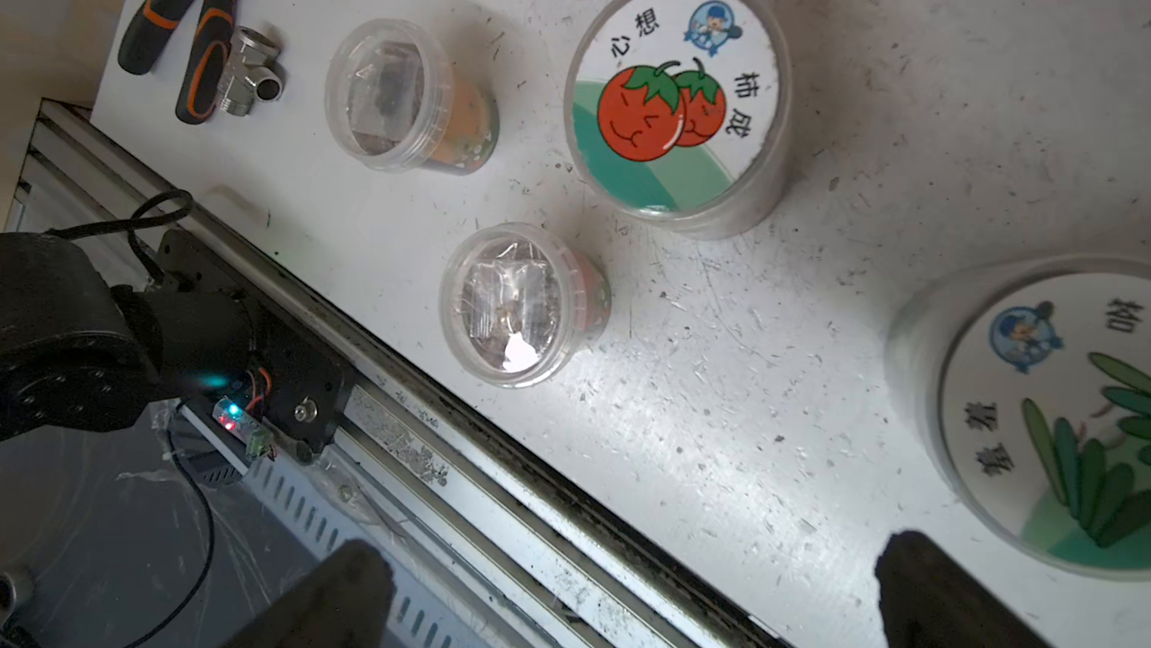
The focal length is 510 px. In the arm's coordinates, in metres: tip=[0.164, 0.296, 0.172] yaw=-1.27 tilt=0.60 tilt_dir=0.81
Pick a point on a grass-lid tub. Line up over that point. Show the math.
Grass-lid tub: pixel (1111, 417)
Spot straight below the gripper: (729, 408)
Offset right in the picture ≈ 0.112 m
Offset up in the picture ≈ 0.020 m
Picture right, in the arm's axes = (cos(yaw), sin(yaw)) = (cos(-1.27), sin(-1.27)) = (0.296, -0.955)
Picture up, in the arm's axes = (-sin(yaw), cos(yaw)) = (0.955, 0.296)
Move = offset right × picture right + offset up × picture up = 0.112 × (0.296, -0.955) + 0.020 × (0.955, 0.296) = (0.052, -0.101) m
Target = tip + move = (0.164, 0.296) + (0.052, -0.101) = (0.216, 0.195) m
Length of the move = √(0.052² + (-0.101)²) = 0.114 m
Lined up before the move (within 0.02 m)? 0.114 ≥ 0.02, so no
